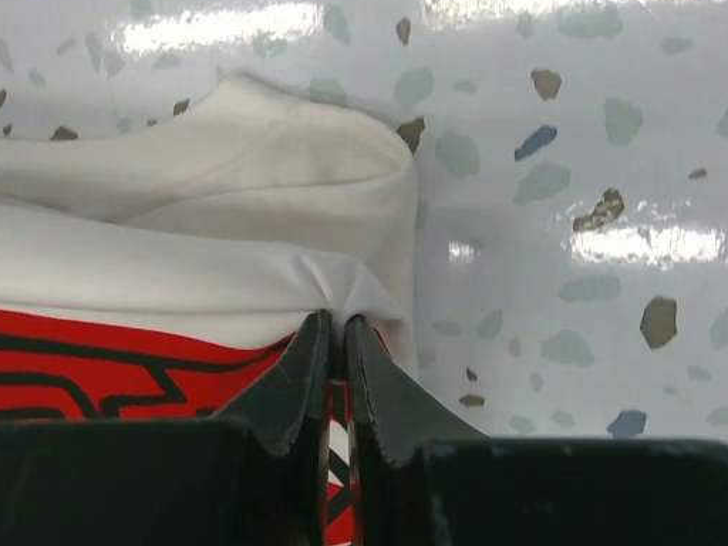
less depth (the surface at (259, 525) vs the surface at (41, 249)) = surface at (259, 525)
the surface at (313, 384) depth (cm) = 9.6
the surface at (249, 118) depth (from camera) (cm) = 21.3
